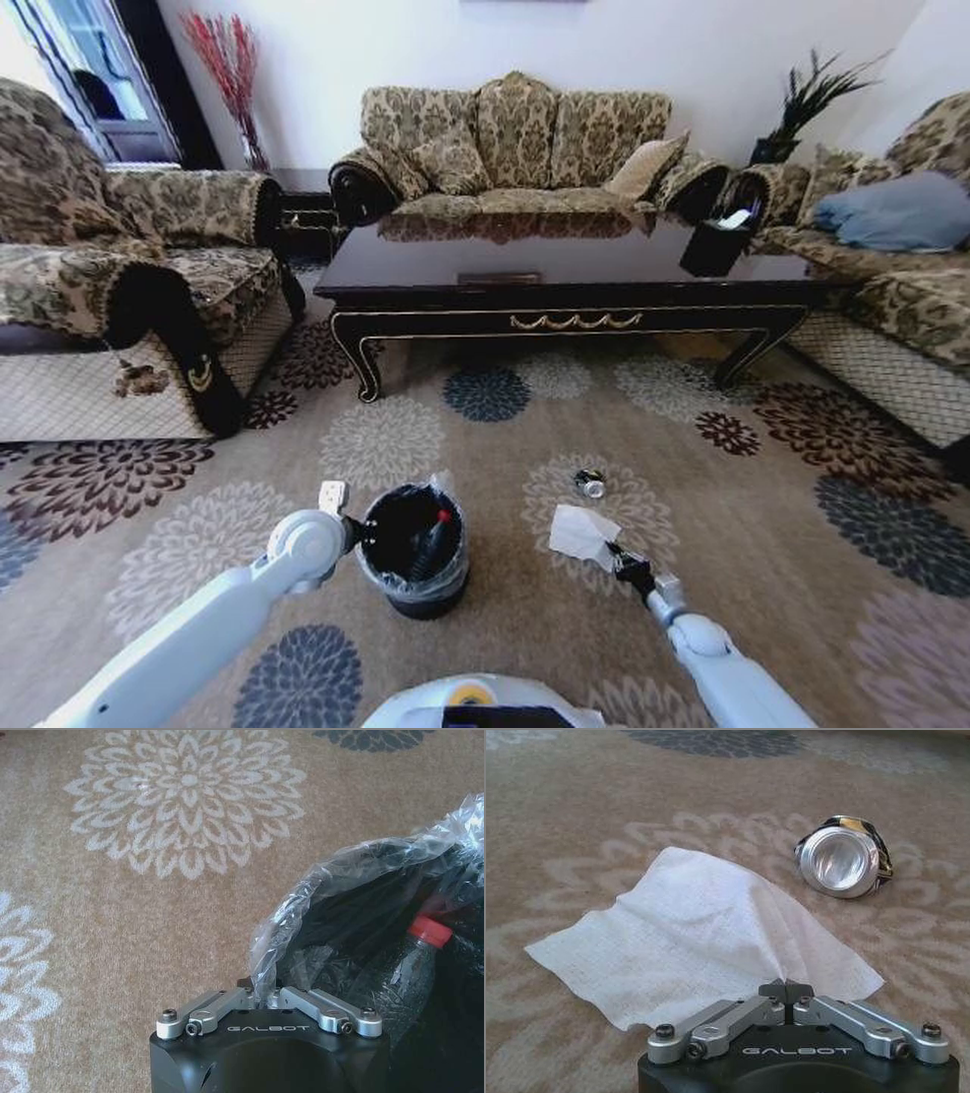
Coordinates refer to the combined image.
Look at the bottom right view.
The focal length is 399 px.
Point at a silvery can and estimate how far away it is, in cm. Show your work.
Position in the image: (843, 857)
Edges: (810, 885), (879, 834)
Size in the image = √((879 − 810)² + (885 − 834)²) = 86 px
True size ≈ 7.8 cm
Distance = focal length × true size ÷ size in the image = 399 × 7.8 ÷ 86 = 36.2 cm
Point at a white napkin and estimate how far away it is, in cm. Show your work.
Position in the image: (697, 933)
Edges: (529, 955), (813, 916)
Size in the image = √((813 − 529)² + (955 − 916)²) = 287 px
True size ≈ 18.1 cm
Distance = focal length × true size ÷ size in the image = 399 × 18.1 ÷ 287 = 25.2 cm
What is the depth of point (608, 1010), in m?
0.219
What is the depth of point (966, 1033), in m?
0.237
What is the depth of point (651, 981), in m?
0.236
